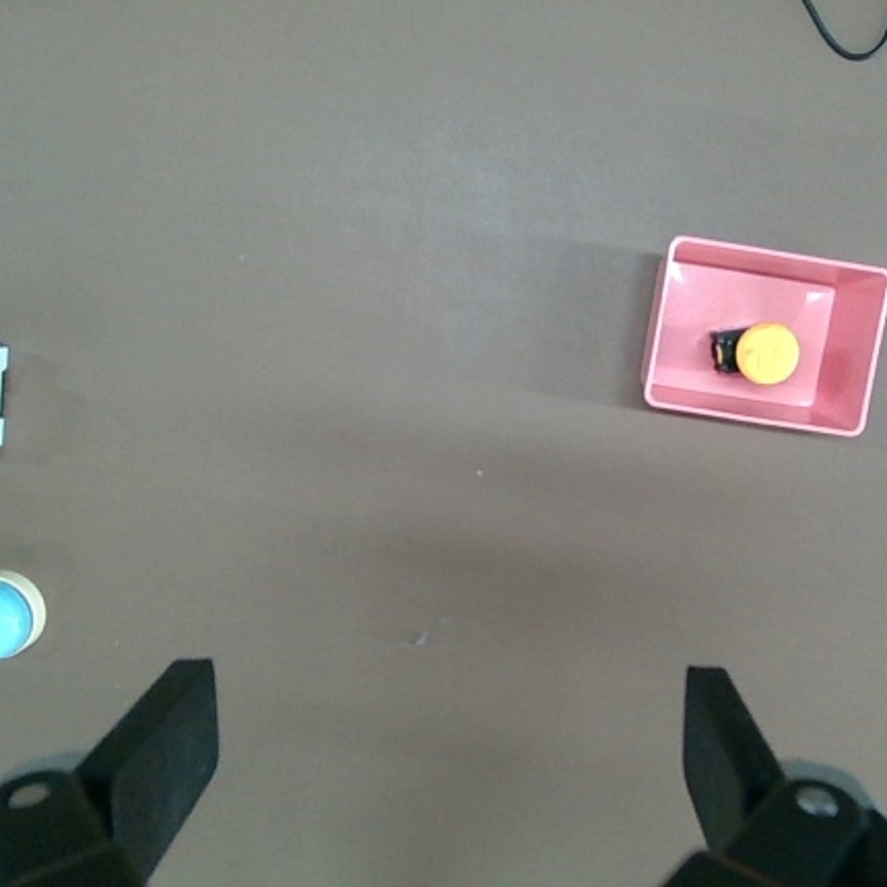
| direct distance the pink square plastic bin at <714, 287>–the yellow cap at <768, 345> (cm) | 9.0 |
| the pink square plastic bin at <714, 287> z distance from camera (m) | 0.572 |
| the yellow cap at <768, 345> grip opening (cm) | 3.9 |
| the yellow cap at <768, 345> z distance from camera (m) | 0.496 |
